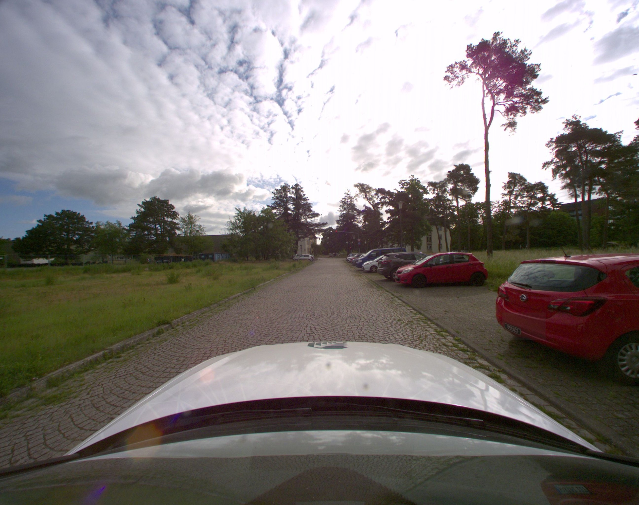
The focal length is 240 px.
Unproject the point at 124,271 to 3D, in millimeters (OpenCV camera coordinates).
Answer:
(-18355, 1885, 22014)

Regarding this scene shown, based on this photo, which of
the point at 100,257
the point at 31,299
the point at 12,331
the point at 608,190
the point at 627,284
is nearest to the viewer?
the point at 627,284

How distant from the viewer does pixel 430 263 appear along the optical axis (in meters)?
10.5

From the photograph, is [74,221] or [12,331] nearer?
[12,331]

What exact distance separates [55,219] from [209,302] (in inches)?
3804

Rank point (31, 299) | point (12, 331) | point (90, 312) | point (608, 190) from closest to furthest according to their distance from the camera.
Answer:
point (12, 331) < point (90, 312) < point (31, 299) < point (608, 190)

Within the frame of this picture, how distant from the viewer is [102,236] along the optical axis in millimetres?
69038

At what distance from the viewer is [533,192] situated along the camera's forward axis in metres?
58.3

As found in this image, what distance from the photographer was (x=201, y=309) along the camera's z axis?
7075mm

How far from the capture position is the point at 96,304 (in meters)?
7.96

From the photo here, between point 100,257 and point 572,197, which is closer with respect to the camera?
point 572,197

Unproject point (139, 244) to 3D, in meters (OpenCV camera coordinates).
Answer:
(-47.54, -1.54, 61.79)

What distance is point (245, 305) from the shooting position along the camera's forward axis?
763 cm

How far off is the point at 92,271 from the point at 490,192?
3833 cm

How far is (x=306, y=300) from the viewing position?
8.03 m

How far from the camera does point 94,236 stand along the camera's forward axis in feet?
236

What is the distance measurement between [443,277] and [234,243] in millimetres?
41048

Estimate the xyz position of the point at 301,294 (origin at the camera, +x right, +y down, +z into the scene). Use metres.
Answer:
(-0.87, 1.65, 9.15)

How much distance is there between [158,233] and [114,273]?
53506 millimetres

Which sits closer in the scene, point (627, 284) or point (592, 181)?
point (627, 284)

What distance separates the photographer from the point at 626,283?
2917 millimetres

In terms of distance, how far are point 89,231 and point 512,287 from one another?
10221 centimetres

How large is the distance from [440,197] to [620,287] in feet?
237
